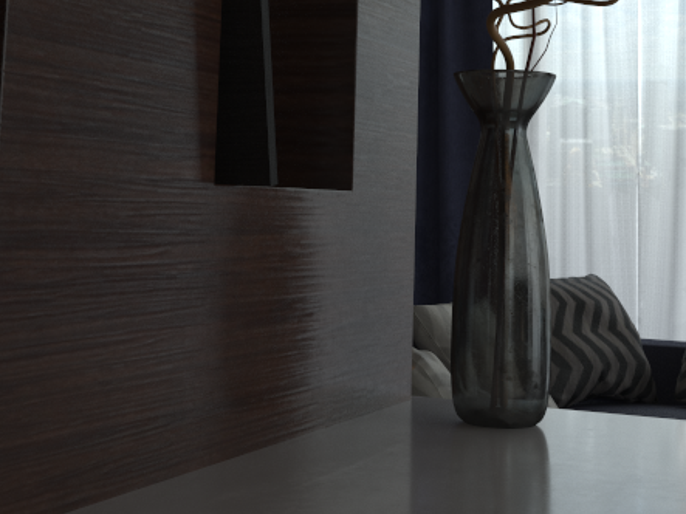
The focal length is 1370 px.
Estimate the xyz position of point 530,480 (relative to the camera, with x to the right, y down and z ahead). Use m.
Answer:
(0.14, 0.17, 1.10)

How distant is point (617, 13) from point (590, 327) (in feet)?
5.10

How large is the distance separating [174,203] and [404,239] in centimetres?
48

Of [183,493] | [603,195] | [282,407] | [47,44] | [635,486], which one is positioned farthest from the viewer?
[603,195]

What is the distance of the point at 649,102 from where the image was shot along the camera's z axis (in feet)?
18.3

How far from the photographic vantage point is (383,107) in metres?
1.41

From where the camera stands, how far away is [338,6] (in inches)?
53.1

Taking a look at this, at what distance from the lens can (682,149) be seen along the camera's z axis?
5494 millimetres

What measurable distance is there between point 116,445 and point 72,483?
2.2 inches

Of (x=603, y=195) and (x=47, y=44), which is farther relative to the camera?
(x=603, y=195)

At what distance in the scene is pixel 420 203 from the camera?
234 inches

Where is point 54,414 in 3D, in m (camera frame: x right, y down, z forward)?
(-0.19, 0.10, 0.92)

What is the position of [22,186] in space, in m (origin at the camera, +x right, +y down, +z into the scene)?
(-0.20, -0.04, 0.87)

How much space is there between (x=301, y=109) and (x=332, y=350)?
0.24 meters

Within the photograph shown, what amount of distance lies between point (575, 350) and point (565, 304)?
0.60 ft

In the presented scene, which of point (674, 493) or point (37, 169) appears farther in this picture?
point (674, 493)

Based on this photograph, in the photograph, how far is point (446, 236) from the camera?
586cm

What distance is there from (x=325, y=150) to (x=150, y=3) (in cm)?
39

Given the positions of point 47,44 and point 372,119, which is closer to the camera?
point 47,44

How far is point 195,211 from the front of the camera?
3.52ft

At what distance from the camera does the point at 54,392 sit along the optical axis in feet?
3.02

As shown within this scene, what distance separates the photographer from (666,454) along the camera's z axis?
123 centimetres

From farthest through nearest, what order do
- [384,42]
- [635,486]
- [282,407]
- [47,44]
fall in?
[384,42], [282,407], [635,486], [47,44]
